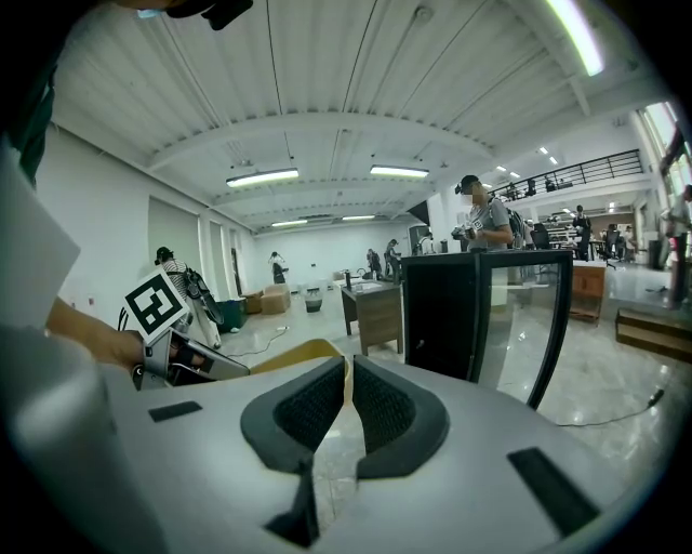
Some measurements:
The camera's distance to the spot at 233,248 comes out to 4.33 m.
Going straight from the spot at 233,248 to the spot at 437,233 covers 6.05 m.
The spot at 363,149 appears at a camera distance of 2.36 m.
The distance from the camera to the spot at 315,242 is 5.21 m.
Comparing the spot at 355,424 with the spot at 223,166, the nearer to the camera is the spot at 355,424.
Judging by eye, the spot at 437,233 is 4.24 m from the camera.
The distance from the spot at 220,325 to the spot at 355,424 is 3.12 m.
